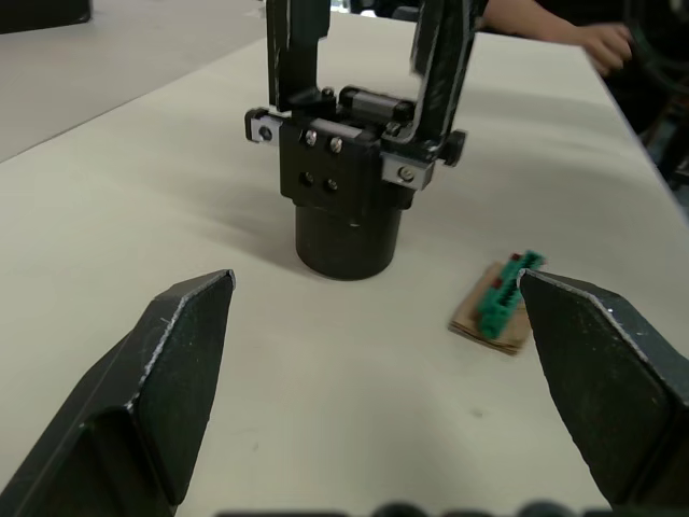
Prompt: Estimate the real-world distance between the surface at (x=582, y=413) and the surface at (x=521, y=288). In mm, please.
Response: Approximately 35 millimetres.

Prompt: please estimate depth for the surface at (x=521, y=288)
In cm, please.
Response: Approximately 10.4 centimetres.

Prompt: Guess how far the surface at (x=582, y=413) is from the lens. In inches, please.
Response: Approximately 3.0 inches.

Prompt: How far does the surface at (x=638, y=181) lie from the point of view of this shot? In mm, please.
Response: Approximately 277 millimetres.

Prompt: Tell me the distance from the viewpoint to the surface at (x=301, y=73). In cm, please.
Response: Approximately 16.5 centimetres.

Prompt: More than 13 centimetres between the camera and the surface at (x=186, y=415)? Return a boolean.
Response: False

